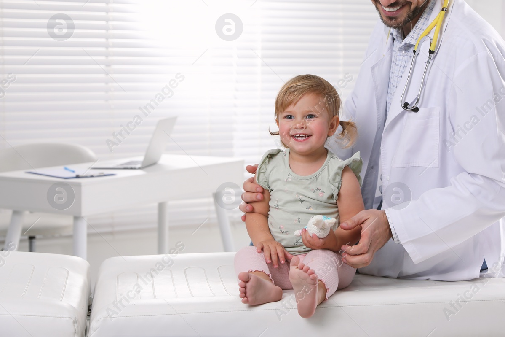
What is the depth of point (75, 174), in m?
2.48
